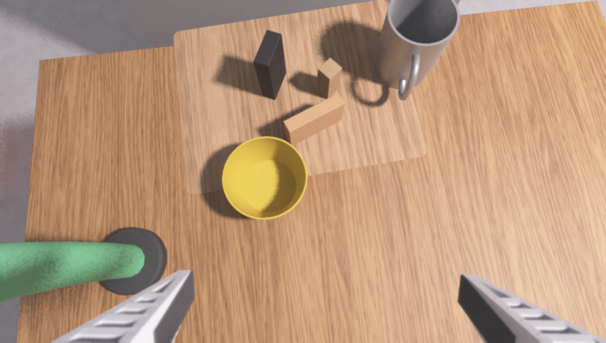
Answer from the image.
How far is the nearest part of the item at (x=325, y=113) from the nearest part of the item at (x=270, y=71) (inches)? 2.4
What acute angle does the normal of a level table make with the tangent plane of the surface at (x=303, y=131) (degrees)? 0
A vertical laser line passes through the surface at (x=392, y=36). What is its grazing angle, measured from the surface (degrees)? 0
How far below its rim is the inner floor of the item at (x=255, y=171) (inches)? 2.2
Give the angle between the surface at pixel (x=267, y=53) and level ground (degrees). 0
